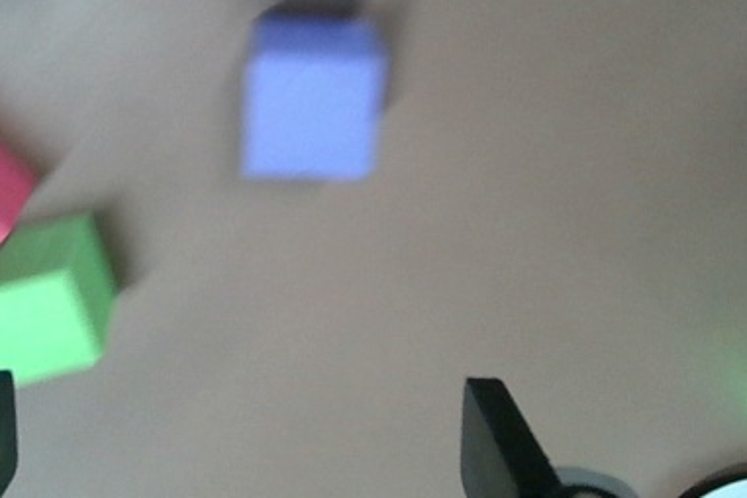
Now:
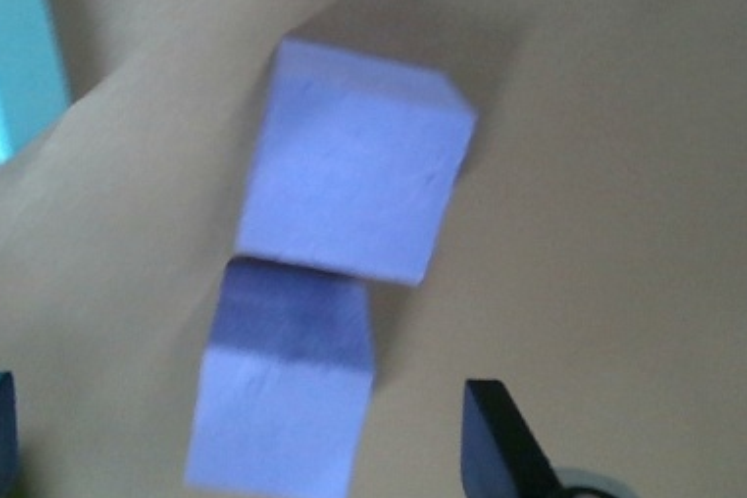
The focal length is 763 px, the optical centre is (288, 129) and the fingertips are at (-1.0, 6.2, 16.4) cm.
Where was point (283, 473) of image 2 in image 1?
[320, 151]
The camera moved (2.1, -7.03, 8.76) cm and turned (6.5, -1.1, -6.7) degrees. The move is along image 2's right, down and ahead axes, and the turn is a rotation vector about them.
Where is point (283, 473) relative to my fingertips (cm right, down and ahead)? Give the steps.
In image 1: (320, 151)
Lens distortion: small
Corrected for the turn = (320, 151) rotated by (-6.5, 1.1, 6.7) degrees = (327, 243)
Disparity in y = 243 - 473 = -230 px
Pixels from centre = 243 - 129 = 114 px
Depth = (focal length * move down - pixels from centre * move ahead) / disparity = (763 * (-7.03) - 114 * 8.76) / (-230) = (-5363.89 - 998.64) / (-230) = -6362.53 / (-230) = 27.7 cm
Right of the camera = (x - centre x) * depth / focal length = (283 - 288) * 27.7 / 763 = -0.2 cm
Down from the camera = (y - centre y) * depth / focal length = (473 - 129) * 27.7 / 763 = 12.5 cm
From the fingertips = (right, down, depth) - fingertips = (-0.2, 12.5, 27.7) - (-1.0, 6.2, 16.4) = (0.8, 6.3, 11.3) cm
Is that point where the fingertips would close? no
